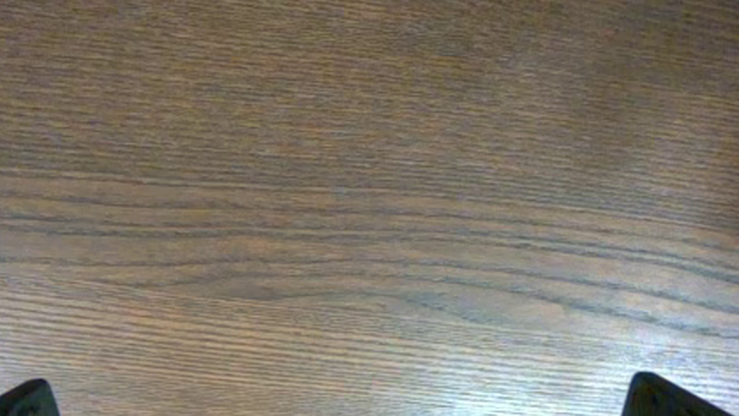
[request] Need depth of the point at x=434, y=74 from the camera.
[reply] 180 mm
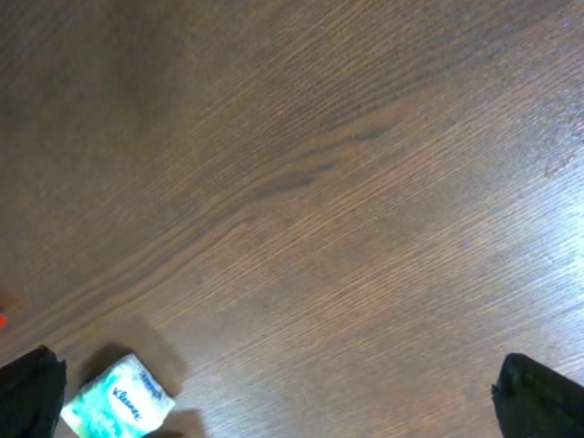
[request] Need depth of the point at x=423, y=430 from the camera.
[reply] 312 mm
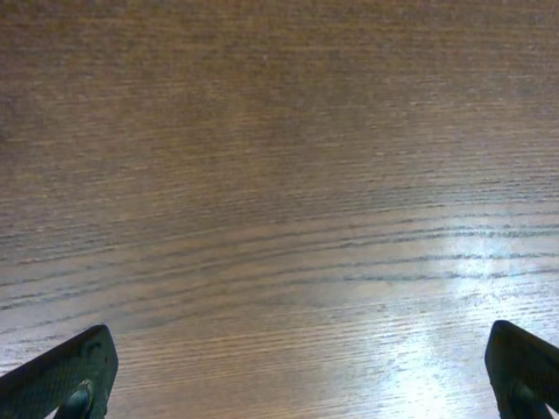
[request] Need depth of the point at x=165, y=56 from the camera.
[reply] 133 mm
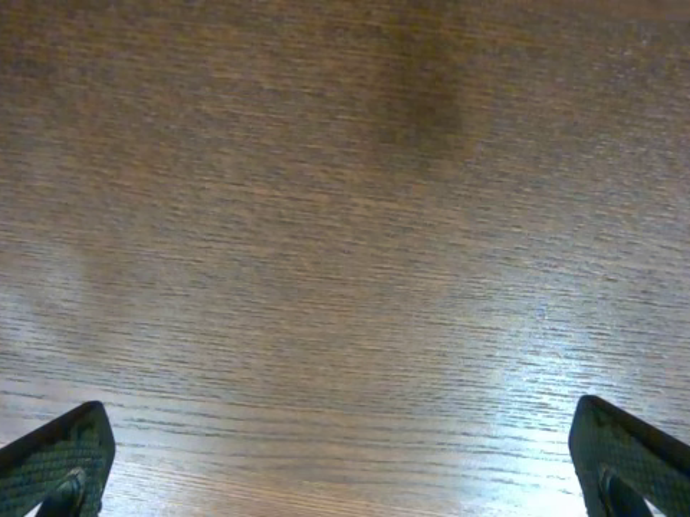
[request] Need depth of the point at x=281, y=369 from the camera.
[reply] 160 mm
